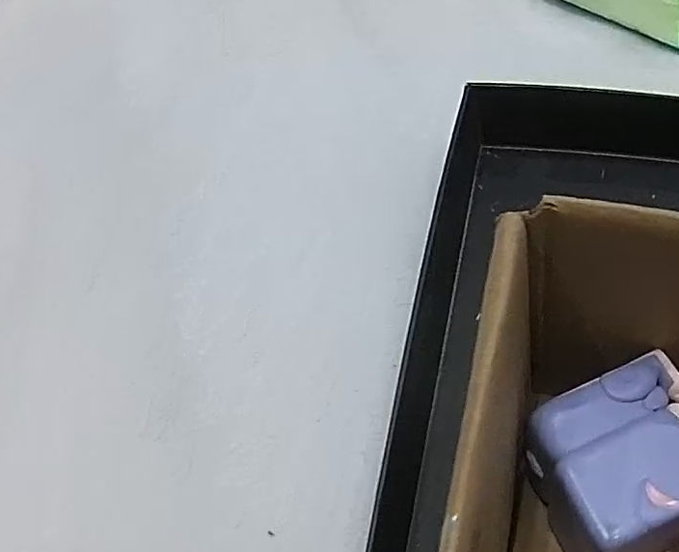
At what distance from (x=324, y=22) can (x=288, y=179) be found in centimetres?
12.2

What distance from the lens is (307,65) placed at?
0.369m

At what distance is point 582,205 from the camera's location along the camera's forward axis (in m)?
0.149

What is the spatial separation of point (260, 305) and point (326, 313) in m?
0.028

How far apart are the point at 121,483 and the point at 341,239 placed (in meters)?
0.128

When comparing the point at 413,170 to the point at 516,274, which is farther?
the point at 413,170

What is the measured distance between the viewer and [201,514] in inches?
9.37

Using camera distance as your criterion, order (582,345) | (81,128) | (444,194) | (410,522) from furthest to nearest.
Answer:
(81,128) > (444,194) > (410,522) > (582,345)

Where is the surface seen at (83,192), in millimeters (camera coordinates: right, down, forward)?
(-132, -47, 357)

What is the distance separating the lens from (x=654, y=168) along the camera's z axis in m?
0.270

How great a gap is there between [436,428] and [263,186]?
0.145 metres

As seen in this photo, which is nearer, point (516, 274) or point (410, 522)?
point (516, 274)

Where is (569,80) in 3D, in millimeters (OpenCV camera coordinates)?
(105, -97, 323)

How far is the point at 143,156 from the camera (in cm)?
35.8

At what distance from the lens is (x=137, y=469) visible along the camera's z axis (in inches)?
10.05

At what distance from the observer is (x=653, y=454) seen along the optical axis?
0.160 metres

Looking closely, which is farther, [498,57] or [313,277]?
[498,57]

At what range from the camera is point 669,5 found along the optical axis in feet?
0.999

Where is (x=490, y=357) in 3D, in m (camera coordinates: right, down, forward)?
(0.028, 0.015, 0.133)

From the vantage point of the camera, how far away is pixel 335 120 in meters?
0.337

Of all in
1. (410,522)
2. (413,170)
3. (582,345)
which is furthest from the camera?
(413,170)

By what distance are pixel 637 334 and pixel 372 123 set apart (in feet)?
0.616

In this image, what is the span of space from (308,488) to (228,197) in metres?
0.146
